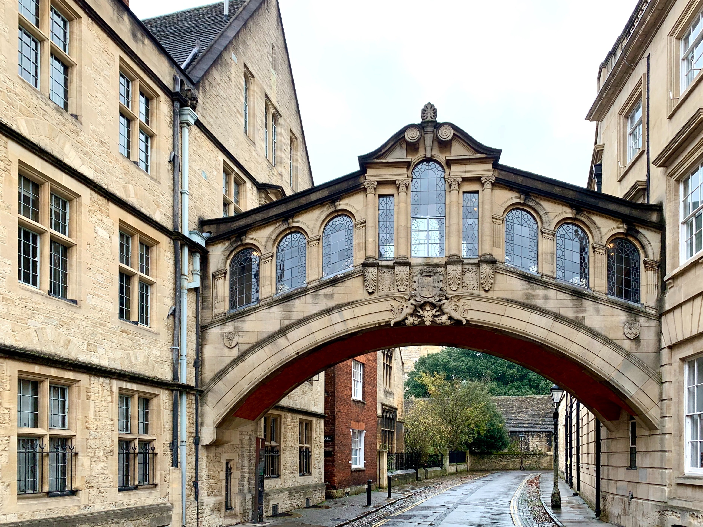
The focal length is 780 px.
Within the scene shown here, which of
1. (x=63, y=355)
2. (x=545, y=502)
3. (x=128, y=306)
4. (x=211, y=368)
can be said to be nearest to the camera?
(x=63, y=355)

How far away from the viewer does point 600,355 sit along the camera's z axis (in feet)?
53.6

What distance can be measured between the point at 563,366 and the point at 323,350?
224 inches

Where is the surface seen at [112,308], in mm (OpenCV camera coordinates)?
(-4245, 794, 13852)

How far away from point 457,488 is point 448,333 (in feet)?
67.3

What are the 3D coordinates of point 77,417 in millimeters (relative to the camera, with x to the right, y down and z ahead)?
(-4361, 2448, 12422)

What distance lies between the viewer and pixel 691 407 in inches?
563

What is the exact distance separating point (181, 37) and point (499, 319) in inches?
467

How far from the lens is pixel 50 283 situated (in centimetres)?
1229

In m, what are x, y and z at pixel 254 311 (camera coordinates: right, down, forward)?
(-2.18, 1.08, 17.66)

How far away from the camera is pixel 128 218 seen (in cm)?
1455

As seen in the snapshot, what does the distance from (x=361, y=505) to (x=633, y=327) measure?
12.9 metres

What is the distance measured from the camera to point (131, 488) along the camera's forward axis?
14109 millimetres

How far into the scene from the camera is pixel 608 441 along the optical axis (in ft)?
63.7

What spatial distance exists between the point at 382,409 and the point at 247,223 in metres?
20.9

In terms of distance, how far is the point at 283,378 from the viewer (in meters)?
19.1

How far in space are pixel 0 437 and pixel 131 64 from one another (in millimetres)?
7709

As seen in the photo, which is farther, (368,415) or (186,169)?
(368,415)

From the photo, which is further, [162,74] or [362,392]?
[362,392]

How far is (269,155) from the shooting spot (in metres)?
24.5

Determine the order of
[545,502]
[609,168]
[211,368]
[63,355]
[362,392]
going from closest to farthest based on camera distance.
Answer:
[63,355] → [211,368] → [609,168] → [545,502] → [362,392]

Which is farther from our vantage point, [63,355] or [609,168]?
[609,168]

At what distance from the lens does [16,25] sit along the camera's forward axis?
11.3m
